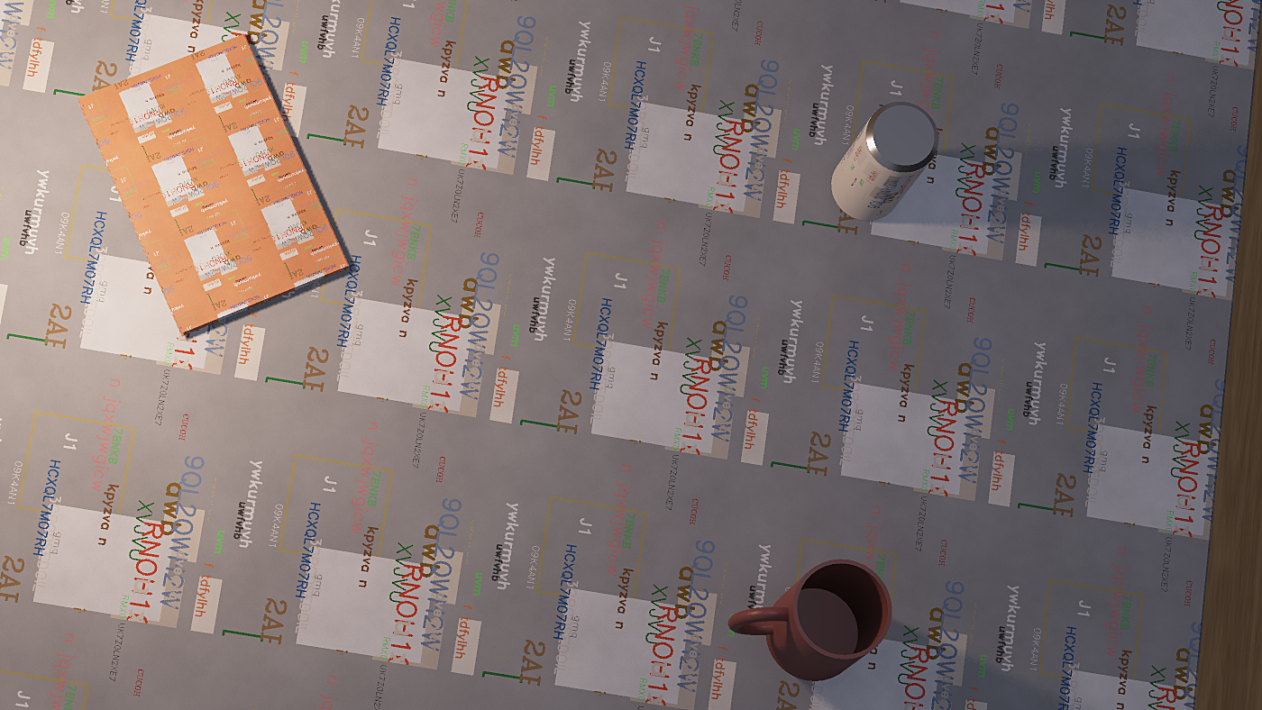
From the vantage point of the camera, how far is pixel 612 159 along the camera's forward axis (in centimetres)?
253.2

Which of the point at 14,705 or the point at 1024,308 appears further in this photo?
the point at 1024,308

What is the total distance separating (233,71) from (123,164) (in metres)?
0.108

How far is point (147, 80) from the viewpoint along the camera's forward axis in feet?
8.156

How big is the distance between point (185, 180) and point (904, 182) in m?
0.521

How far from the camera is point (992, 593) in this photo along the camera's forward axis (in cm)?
249.4

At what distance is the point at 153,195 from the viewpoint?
2.466m

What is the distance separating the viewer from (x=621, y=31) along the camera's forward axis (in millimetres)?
2557

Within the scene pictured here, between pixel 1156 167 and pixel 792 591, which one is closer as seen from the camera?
pixel 792 591

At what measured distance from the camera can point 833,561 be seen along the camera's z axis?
237.3 cm

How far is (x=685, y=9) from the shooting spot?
2568 mm

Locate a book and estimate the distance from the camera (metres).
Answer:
(213, 184), 2.474 metres

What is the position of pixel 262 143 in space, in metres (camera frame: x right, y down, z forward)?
(-0.269, -0.154, 2.487)

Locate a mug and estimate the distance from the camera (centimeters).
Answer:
(822,620), 246.7 centimeters

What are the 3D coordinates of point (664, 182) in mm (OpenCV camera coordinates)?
(25, -128, 2533)

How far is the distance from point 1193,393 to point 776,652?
0.383m

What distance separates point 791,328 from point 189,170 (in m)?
0.456

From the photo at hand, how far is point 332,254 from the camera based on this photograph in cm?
247.5
